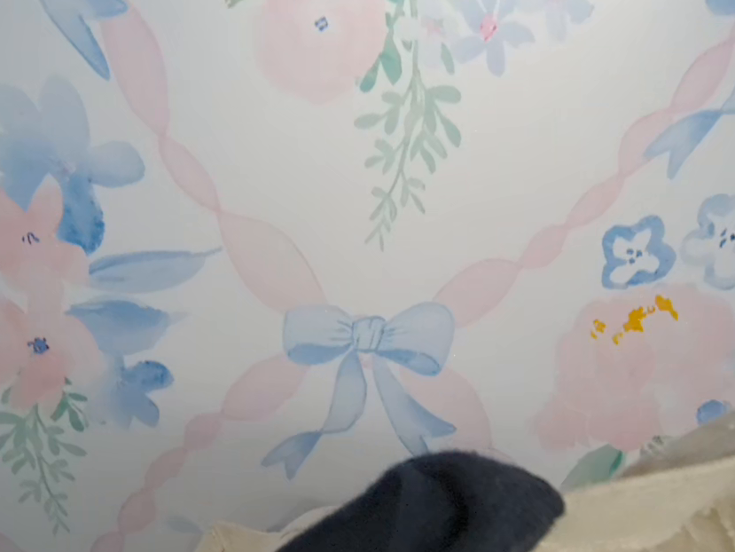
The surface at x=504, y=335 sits 50 cm from the camera.
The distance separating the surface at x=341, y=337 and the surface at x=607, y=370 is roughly 23 cm.
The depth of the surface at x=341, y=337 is 49 cm.
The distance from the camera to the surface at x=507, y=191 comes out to 47 cm.
